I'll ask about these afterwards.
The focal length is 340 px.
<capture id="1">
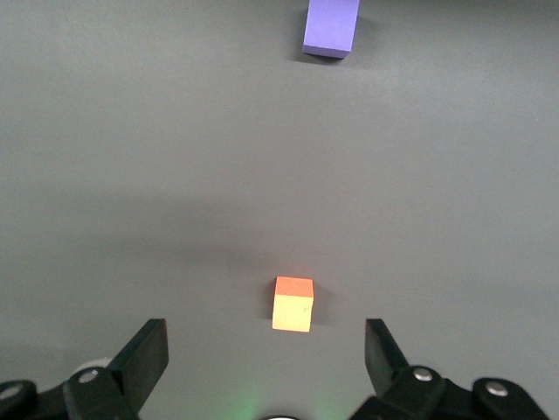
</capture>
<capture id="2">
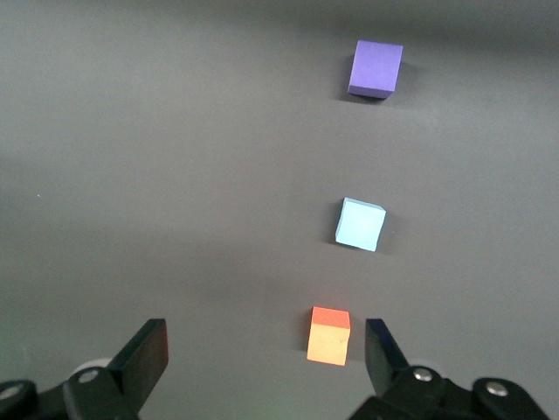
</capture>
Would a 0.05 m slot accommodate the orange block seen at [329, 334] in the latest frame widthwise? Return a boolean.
False

